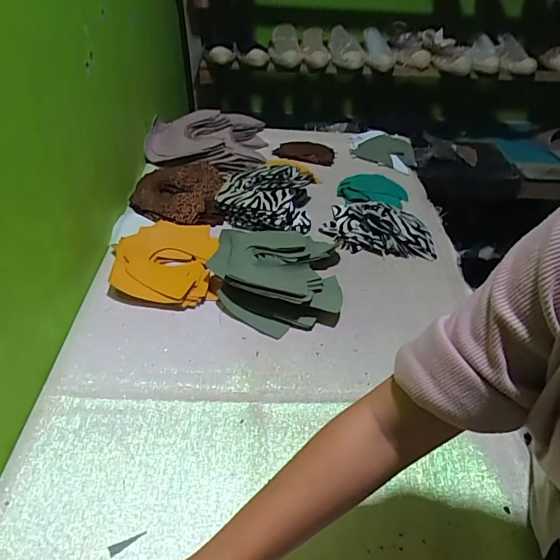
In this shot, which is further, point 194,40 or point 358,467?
point 194,40

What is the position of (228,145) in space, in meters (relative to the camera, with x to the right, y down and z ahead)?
(-0.112, -0.295, 0.948)

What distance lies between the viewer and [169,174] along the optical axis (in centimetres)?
88.5

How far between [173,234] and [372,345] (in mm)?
384

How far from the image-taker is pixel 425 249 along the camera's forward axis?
31.14 inches

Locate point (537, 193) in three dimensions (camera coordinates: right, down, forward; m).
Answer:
(0.775, -0.261, 1.304)

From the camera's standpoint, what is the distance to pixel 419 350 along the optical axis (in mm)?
326

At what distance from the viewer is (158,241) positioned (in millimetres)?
739

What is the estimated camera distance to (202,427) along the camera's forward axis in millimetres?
528

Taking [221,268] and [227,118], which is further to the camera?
[227,118]

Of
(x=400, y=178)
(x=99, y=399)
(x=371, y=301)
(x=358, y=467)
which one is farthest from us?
(x=400, y=178)

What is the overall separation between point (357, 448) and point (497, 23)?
1312 millimetres

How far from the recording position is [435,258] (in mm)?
788

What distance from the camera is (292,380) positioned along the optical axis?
22.96 inches

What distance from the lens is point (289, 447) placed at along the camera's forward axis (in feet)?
1.691

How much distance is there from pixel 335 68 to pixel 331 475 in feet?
3.795

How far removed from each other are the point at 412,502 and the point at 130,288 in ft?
1.550

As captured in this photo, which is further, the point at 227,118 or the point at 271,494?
the point at 227,118

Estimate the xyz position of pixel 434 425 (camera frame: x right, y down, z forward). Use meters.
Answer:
(0.123, 0.116, 0.345)

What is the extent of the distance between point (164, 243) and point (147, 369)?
239 millimetres

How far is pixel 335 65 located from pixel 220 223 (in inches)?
26.57

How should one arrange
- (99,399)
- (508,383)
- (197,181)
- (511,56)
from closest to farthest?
1. (508,383)
2. (99,399)
3. (197,181)
4. (511,56)

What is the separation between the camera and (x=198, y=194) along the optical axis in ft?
2.691
